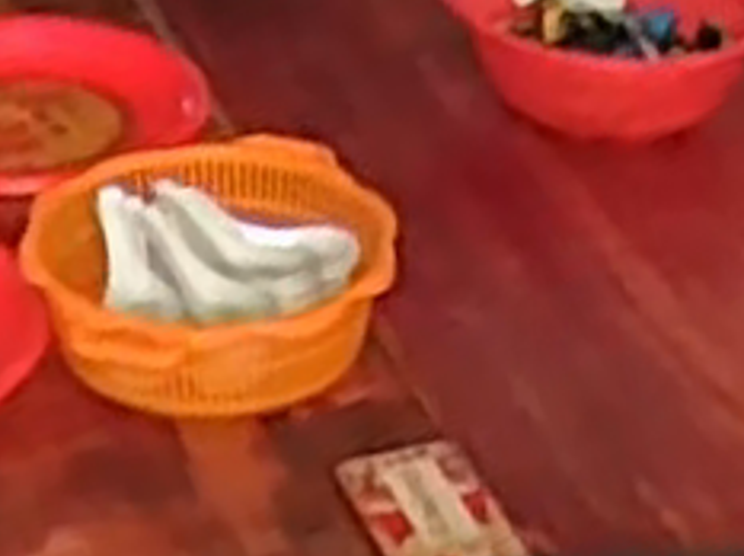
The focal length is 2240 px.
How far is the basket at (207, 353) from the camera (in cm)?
137.3
